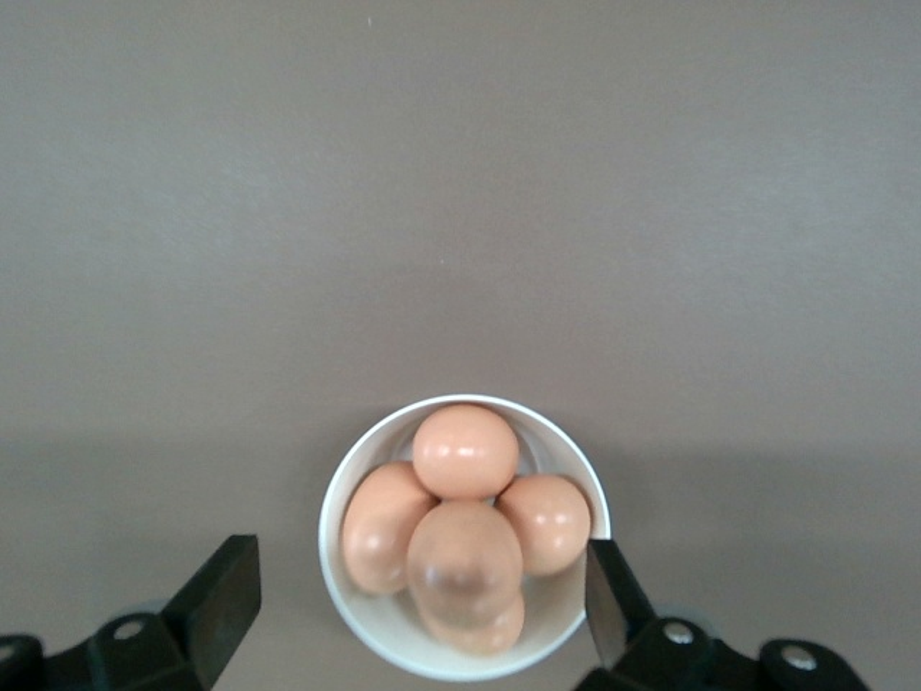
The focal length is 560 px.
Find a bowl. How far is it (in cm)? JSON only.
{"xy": [384, 622], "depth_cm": 23.5}
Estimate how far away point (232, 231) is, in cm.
26.6
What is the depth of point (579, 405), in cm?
26.8
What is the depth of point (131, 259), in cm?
26.6
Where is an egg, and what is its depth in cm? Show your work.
Position in the image: (389, 504)
Edges: (360, 590), (408, 462)
Apparent size = √((408 - 360)² + (590 - 462)²) = 137 px
True size ≈ 5.5 cm
Depth = focal length · true size / apparent size = 560 · 5.5 / 137 = 22.5 cm
